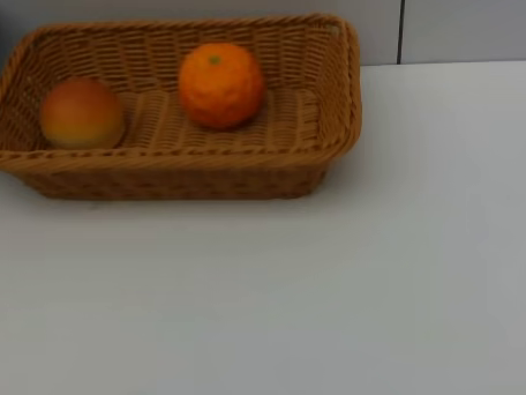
A grasp on the orange seen at x=219, y=82 requires a jaw opening of about 6.9 centimetres.
The range from the camera to the tan basket seen at x=279, y=156 is 48.9 centimetres.
The orange seen at x=219, y=82 is at a depth of 56.0 centimetres.
